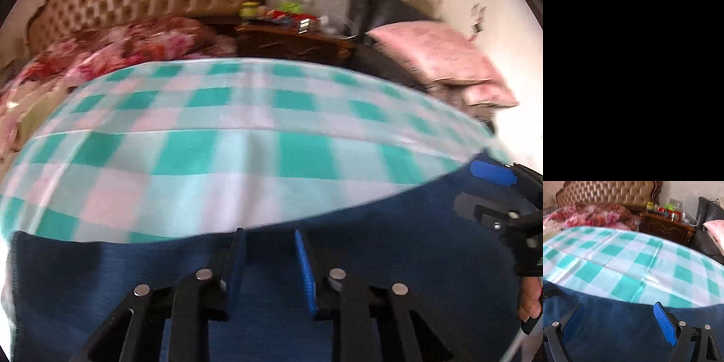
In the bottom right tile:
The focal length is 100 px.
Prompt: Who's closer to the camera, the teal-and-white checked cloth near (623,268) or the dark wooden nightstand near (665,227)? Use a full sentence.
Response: Measured from the camera, the closer of the teal-and-white checked cloth near (623,268) and the dark wooden nightstand near (665,227) is the teal-and-white checked cloth.

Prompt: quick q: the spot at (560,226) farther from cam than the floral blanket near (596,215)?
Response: no

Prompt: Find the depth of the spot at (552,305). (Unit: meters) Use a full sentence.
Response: From the viewpoint of this photo, the spot at (552,305) is 0.140m away.

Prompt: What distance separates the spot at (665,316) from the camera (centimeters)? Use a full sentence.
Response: The spot at (665,316) appears at a camera distance of 8.4cm.

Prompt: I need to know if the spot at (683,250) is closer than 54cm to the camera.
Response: yes

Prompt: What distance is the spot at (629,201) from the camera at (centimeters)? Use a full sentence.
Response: In camera coordinates, the spot at (629,201) has a depth of 109.3cm.

